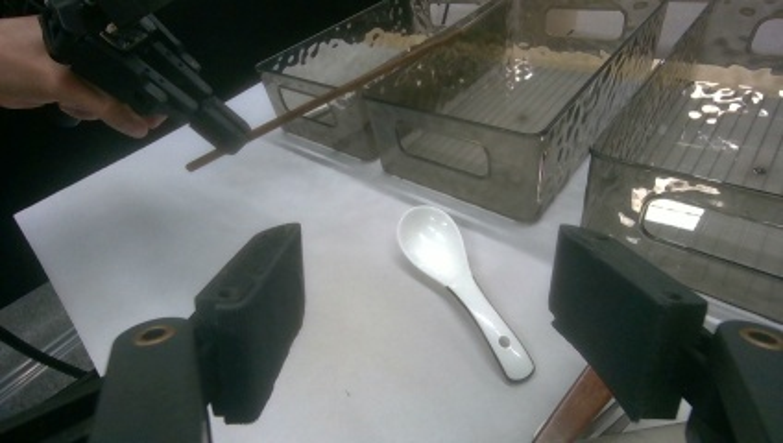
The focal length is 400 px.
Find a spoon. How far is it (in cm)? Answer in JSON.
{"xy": [427, 231], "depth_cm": 28.7}
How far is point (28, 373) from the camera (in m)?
1.104
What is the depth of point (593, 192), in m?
0.232
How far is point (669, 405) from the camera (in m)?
0.071
